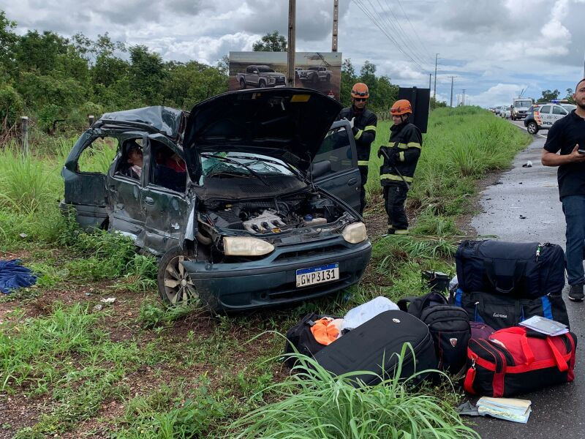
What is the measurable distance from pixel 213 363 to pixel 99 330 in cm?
112

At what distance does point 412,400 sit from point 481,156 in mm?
10764

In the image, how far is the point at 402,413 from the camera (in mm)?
2447

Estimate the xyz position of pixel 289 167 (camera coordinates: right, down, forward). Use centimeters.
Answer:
(-3, -53, 533)

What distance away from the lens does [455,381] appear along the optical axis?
319cm

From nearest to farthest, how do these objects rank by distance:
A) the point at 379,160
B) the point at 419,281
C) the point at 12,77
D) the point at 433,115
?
the point at 419,281 < the point at 379,160 < the point at 12,77 < the point at 433,115

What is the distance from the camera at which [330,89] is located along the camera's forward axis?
1005 inches

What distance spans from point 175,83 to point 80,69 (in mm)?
6914

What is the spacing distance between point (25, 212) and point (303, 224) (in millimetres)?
5533

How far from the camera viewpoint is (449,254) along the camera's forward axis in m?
5.91

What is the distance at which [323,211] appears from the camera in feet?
16.5

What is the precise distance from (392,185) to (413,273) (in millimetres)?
1620

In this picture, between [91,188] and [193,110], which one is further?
[91,188]

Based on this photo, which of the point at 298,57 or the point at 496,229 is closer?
the point at 496,229

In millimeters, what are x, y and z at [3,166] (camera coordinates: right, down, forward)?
(-4912, -900, 8812)

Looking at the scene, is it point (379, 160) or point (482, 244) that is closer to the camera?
point (482, 244)

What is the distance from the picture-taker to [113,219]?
5730 mm

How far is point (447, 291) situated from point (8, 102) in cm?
1562

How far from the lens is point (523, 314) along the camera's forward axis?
354 cm

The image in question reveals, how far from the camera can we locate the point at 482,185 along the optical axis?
1070cm

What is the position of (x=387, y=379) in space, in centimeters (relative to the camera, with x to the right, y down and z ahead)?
(52, 88, 285)

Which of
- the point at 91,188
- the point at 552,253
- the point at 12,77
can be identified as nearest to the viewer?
the point at 552,253

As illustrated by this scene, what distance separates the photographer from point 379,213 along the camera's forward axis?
8719 mm
